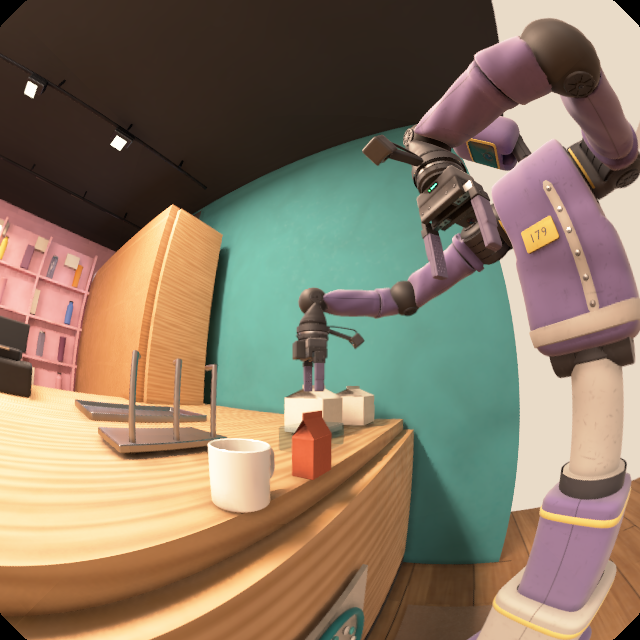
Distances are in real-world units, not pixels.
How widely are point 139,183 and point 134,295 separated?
5.380ft

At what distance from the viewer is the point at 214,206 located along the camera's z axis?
272.6 cm

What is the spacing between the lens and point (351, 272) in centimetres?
167.0

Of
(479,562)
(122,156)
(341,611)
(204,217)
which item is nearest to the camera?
(341,611)

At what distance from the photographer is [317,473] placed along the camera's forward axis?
43.5 cm

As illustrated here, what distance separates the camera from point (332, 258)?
1764 mm

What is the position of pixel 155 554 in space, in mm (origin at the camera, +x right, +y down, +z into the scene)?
(-163, 232, 146)

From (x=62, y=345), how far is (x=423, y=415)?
4030 mm

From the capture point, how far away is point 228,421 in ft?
3.708

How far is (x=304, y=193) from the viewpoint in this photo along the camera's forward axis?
81.16 inches

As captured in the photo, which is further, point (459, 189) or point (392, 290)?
point (392, 290)

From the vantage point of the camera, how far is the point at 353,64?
4.030 feet

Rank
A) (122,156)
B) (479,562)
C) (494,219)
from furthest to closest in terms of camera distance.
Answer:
(122,156), (479,562), (494,219)

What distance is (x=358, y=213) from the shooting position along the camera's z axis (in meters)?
1.756

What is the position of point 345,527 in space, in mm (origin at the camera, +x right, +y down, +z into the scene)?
(50, 403, 395)

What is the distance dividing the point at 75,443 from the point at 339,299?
0.689m

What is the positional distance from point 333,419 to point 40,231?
4.950 m

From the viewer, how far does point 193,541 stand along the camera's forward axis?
0.191 metres

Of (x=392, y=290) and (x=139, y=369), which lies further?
(x=139, y=369)

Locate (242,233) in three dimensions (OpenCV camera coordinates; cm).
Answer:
(-73.2, -81.7, 230.7)

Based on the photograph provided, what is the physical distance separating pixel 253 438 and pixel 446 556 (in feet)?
4.462

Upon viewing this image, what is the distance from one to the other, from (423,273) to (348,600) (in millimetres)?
725

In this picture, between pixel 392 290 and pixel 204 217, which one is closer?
pixel 392 290
